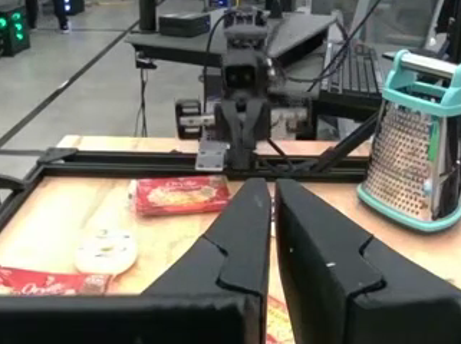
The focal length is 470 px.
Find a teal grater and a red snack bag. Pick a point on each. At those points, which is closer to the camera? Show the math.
Teal grater: pixel (411, 187), depth ≈ 69.3 cm
Red snack bag: pixel (280, 337), depth ≈ 50.2 cm
Depths: 50.2 < 69.3
Closer to the camera: red snack bag
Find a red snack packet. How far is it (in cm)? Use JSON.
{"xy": [12, 281], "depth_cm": 57.5}
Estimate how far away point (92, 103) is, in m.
3.409
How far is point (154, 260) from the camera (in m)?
0.641
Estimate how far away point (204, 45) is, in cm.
122.3
